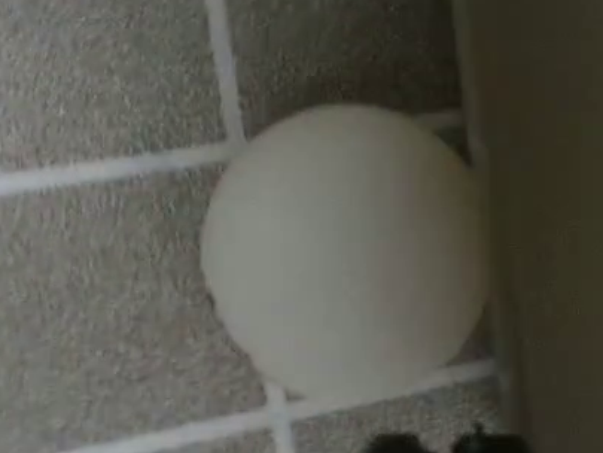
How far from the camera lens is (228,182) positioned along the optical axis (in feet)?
0.64

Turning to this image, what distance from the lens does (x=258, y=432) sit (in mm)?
197

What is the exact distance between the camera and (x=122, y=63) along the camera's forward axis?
19.3 cm

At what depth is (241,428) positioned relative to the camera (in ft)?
0.64

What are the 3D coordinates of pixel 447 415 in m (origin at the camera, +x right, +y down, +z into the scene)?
(0.022, 0.029, 0.205)

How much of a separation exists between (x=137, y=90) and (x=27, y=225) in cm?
2.4

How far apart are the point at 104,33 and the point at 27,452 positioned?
0.194 feet

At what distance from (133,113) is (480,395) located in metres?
0.07

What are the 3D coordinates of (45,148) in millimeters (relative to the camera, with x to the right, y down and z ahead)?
(-35, -11, 190)

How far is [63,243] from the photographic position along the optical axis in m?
0.19

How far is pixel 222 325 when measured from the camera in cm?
19.6

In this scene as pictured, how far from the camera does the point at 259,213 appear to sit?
19.3 cm

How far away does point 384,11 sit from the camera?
0.20 meters

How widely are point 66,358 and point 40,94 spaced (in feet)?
0.12

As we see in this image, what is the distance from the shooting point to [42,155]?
7.48 inches

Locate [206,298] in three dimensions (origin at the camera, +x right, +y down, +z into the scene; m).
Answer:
(-0.014, 0.010, 0.195)

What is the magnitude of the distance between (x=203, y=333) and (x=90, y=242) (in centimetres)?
2.1
